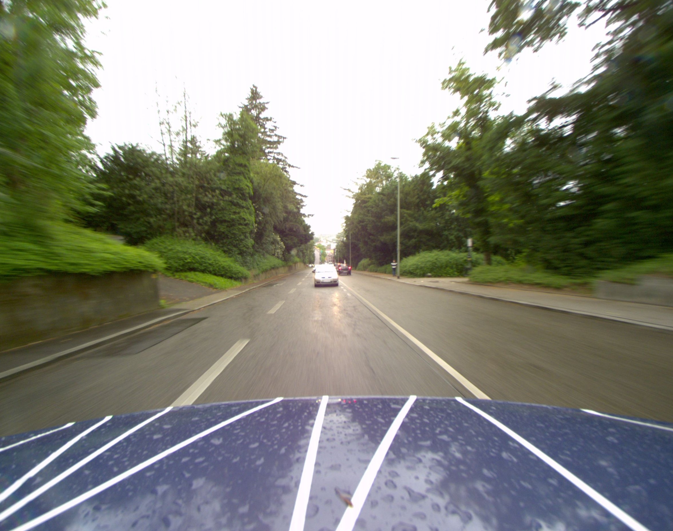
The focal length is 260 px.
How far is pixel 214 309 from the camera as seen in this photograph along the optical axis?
10.6 meters

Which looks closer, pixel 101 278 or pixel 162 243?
pixel 101 278

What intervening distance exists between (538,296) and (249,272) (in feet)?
62.1

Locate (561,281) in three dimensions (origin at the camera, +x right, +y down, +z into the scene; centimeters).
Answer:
(835, 60, 1001)

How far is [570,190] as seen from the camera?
9.43 metres

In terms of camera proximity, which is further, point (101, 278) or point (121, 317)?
point (121, 317)

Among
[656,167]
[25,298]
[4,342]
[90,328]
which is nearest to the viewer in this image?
[4,342]

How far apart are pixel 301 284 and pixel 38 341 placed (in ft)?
53.0

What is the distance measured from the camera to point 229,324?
24.8ft

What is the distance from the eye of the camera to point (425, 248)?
26336 millimetres

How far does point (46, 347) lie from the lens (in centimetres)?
538

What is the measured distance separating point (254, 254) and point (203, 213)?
6.50 meters

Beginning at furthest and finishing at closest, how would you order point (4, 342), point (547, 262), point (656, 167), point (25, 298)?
point (547, 262), point (656, 167), point (25, 298), point (4, 342)

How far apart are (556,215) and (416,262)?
1314 cm

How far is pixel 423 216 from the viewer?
27448 mm

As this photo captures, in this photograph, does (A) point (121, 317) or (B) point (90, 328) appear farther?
(A) point (121, 317)

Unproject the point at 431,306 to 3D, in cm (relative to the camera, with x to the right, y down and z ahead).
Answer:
(333, 144, 929)

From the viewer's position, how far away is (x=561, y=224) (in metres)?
9.71

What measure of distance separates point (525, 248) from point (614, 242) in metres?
3.50

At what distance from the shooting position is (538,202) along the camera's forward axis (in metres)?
10.3

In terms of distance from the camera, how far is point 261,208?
2424cm

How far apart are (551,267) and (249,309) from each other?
501 inches

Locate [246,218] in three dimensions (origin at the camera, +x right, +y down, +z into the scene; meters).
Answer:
(-7.34, -3.79, 20.69)
